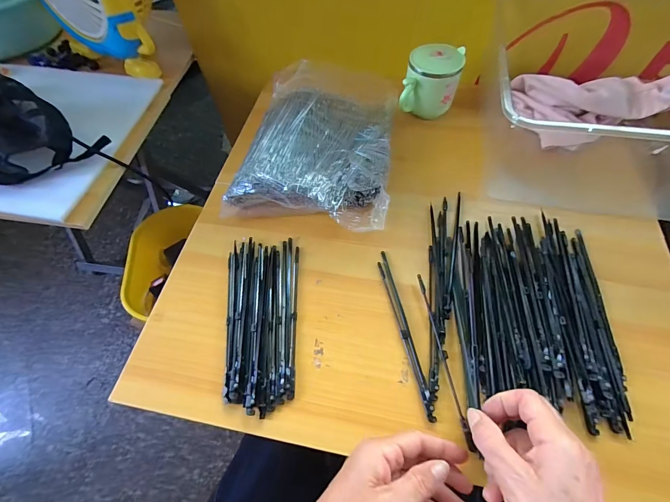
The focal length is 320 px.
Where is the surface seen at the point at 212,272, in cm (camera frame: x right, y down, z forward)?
(-15.1, 2.6, 39.7)

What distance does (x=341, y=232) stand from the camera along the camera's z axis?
1.376ft

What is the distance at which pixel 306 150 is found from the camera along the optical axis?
415 millimetres

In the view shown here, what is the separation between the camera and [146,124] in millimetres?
543

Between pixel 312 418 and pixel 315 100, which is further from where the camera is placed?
pixel 315 100

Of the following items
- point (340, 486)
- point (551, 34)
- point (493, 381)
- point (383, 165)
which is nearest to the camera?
point (340, 486)

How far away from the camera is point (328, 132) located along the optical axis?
0.433 m

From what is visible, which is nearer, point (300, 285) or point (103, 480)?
point (300, 285)

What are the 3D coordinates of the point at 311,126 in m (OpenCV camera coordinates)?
(-0.032, -0.168, 0.435)

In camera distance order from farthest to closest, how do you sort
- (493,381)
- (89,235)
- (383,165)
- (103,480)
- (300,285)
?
(89,235) → (103,480) → (383,165) → (300,285) → (493,381)

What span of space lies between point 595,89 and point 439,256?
0.352 metres

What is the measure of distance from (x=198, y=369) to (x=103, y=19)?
23.06 inches

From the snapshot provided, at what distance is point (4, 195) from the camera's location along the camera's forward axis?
48.6 centimetres

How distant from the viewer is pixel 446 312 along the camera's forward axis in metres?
0.353

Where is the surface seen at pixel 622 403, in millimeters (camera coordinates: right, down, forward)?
(270, 143, 303)

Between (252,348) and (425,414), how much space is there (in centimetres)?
18.5

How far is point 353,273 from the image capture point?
0.391 meters

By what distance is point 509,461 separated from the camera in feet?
0.724

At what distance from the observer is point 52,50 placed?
2.105 ft

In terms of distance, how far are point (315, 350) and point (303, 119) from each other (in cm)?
30.2

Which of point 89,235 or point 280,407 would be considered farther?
point 89,235

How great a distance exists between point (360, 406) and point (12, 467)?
945 mm
